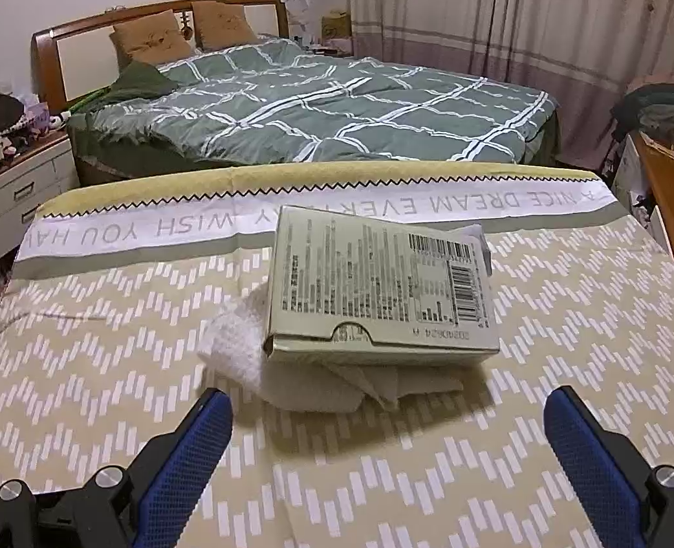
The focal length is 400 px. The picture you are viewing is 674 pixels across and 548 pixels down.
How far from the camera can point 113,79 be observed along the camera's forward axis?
1.762 metres

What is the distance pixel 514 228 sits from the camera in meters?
0.340

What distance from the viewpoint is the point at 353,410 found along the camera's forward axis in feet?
0.613

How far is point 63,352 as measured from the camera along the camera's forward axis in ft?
0.693

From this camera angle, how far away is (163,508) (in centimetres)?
6.8

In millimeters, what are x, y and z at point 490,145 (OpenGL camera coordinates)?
(414, 358, -994)

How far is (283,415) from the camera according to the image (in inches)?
7.39

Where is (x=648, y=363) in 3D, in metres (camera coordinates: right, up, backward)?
(0.216, -0.062, -0.210)

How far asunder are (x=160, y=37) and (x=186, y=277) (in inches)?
87.28

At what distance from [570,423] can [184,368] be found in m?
0.195

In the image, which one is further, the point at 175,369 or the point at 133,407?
the point at 175,369

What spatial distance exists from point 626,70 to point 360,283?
305.7 cm

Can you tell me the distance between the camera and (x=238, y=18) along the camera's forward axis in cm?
217.2

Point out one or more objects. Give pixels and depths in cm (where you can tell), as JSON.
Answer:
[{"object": "flat grey-green cardboard box", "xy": [384, 287], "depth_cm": 19.2}, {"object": "beige zigzag cloth", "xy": [614, 326], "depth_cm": 24.0}, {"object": "green quilt", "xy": [336, 106]}]

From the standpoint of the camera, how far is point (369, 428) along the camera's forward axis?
185mm

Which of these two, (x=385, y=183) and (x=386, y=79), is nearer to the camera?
(x=385, y=183)

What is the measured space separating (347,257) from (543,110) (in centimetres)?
177.6

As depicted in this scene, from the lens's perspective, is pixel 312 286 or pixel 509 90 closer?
pixel 312 286
